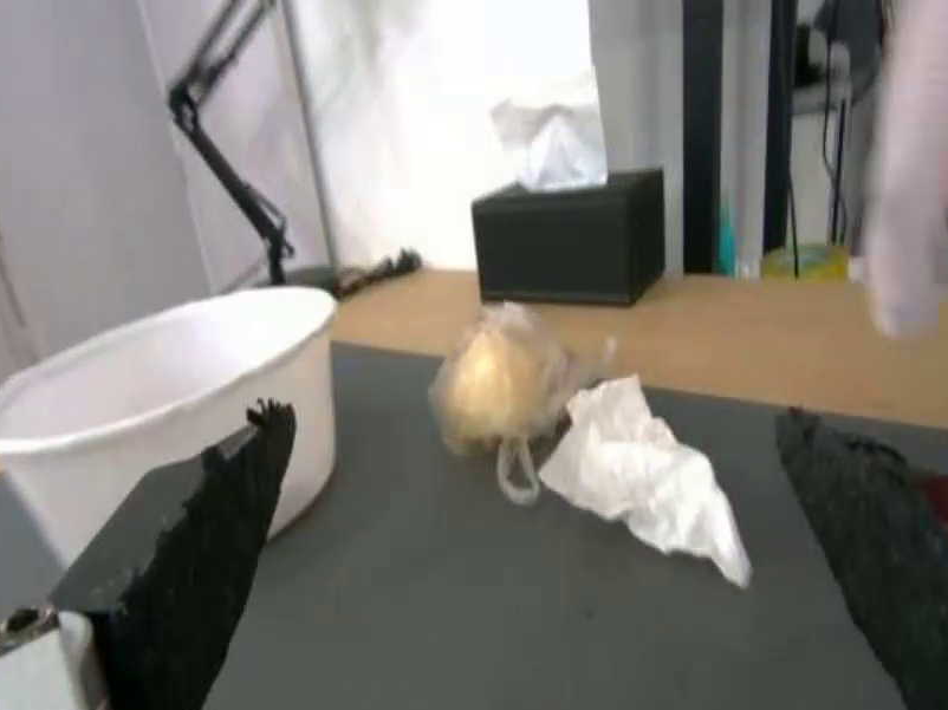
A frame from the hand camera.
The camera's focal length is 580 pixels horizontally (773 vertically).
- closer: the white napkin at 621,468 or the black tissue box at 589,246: The white napkin
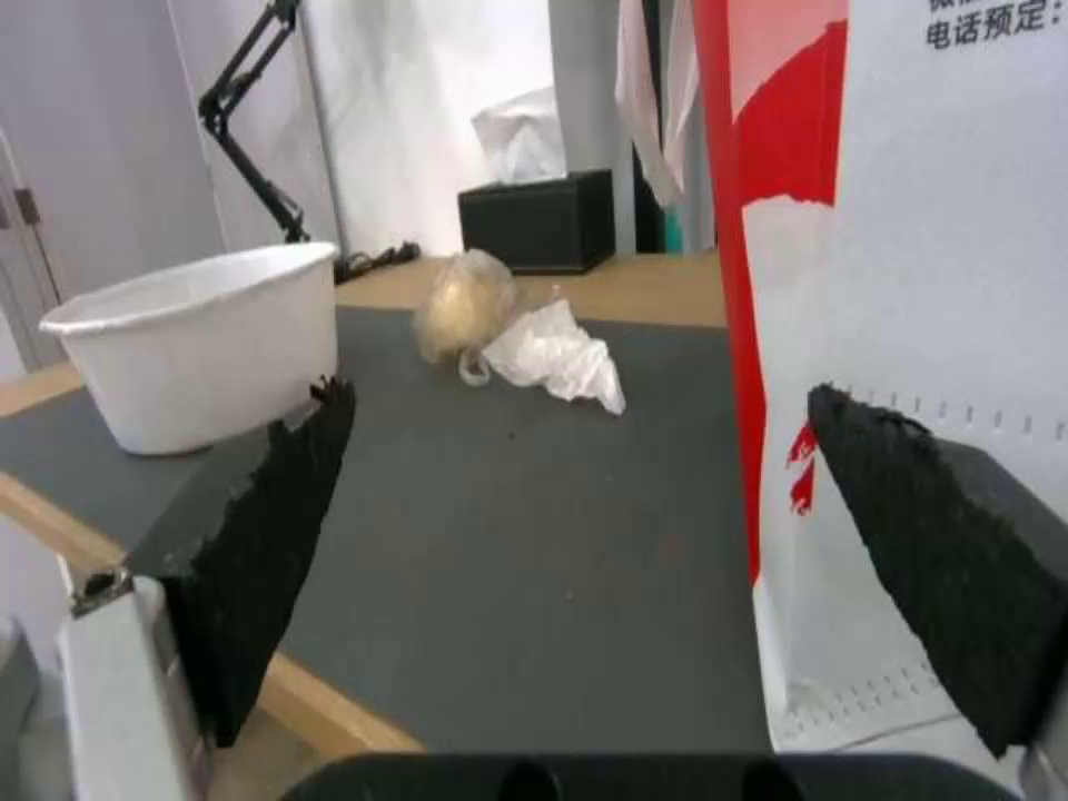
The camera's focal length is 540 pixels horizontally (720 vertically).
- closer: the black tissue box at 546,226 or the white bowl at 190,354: The white bowl
